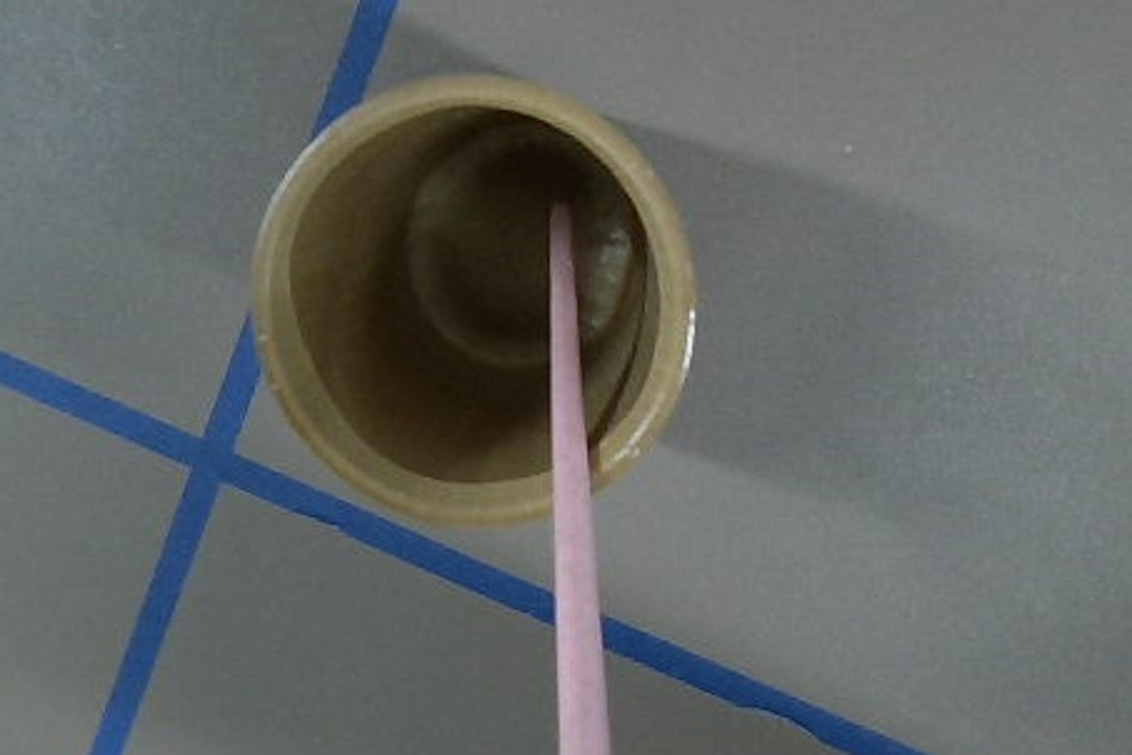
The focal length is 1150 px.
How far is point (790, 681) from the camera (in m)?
0.35
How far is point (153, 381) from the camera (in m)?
0.35
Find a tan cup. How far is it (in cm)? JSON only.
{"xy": [426, 291], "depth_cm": 31.4}
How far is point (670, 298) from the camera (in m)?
0.20
